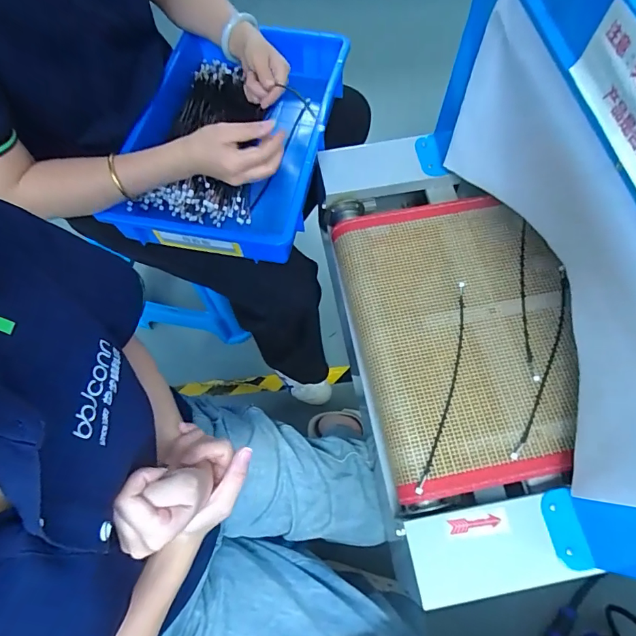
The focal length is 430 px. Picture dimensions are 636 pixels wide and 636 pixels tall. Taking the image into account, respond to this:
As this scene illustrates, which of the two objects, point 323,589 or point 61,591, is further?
point 323,589

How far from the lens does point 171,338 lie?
3.748ft

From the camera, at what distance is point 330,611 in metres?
0.555

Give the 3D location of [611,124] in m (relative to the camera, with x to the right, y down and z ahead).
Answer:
(0.230, -0.152, 0.337)

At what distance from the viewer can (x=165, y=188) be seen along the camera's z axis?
665mm

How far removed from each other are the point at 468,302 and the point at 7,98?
0.641 metres

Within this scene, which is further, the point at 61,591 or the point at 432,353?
the point at 432,353

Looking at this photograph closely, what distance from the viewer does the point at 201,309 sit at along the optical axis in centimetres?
109.0

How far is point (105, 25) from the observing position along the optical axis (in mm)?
570

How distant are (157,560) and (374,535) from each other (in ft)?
1.143

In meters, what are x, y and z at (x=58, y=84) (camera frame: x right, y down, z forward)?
(-0.338, -0.305, 0.563)

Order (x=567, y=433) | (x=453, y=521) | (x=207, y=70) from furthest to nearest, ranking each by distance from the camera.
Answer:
(x=207, y=70)
(x=567, y=433)
(x=453, y=521)

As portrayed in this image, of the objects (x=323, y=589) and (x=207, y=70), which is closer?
(x=323, y=589)

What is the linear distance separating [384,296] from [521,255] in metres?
0.207

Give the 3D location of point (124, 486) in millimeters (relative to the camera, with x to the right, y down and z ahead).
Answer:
(-137, 119, 306)

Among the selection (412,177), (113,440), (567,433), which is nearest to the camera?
(113,440)

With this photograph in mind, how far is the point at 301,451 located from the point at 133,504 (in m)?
0.360

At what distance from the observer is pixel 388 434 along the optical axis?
21.10 inches

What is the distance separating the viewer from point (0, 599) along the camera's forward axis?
0.216 m

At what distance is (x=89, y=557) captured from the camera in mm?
260

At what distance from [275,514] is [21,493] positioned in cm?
42.3

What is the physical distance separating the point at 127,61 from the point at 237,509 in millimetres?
638

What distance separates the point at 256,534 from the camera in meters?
0.602
